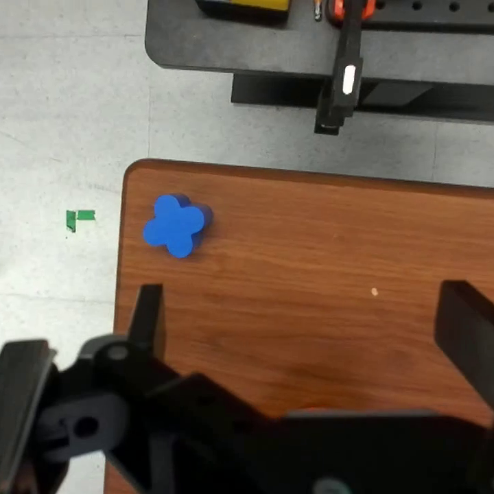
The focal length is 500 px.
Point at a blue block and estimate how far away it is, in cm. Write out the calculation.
Position in the image: (174, 228)
Endpoints: (166, 247), (189, 199)
Span in pixels = √((189 - 166)² + (247 - 199)²) = 53 px
Actual span ≈ 3.6 cm
Distance from the camera = focal length · actual span / span in pixels = 500 · 3.6 / 53 = 34.0 cm
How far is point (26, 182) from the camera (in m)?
1.214
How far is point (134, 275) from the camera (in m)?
0.392
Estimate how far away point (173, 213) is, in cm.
33.7
